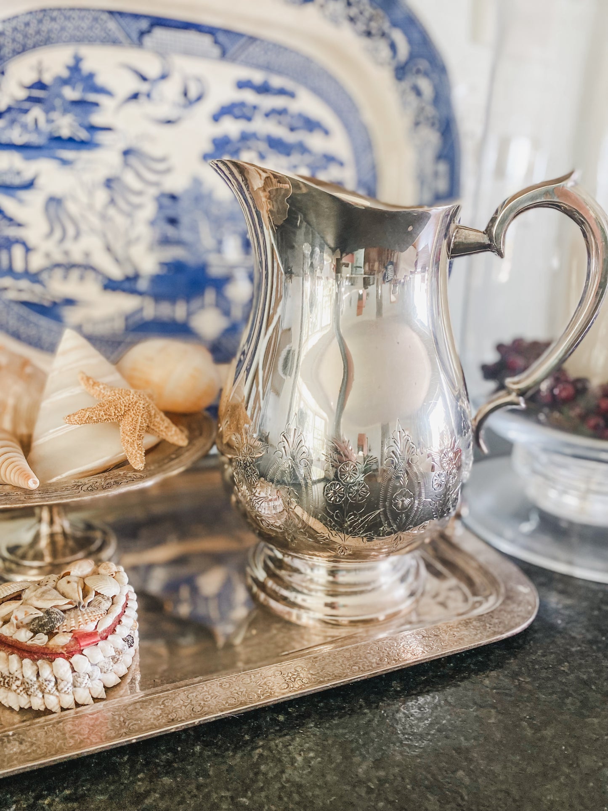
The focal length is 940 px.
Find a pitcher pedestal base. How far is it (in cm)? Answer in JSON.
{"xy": [333, 586], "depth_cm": 44.4}
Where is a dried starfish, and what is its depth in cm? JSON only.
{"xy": [127, 417], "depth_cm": 43.3}
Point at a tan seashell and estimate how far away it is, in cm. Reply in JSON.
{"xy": [172, 374], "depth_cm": 48.7}
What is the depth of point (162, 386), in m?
0.487
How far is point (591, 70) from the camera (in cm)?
53.2
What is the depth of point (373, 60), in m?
0.571
